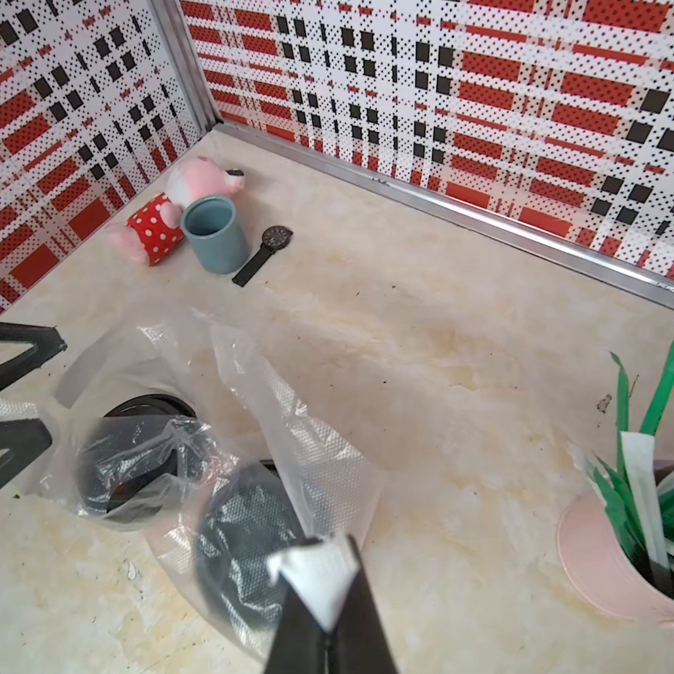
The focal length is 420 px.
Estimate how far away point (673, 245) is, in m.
0.52
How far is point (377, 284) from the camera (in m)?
0.56
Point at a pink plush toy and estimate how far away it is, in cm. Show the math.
Pixel: (149, 237)
Edge pixels: (122, 253), (219, 167)
Apparent size = √((219 − 122)² + (253 − 167)²) = 130 px
Physical size ≈ 17.6 cm
Depth = focal length × physical size / apparent size = 420 × 17.6 / 130 = 56.9 cm
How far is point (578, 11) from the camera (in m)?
0.41
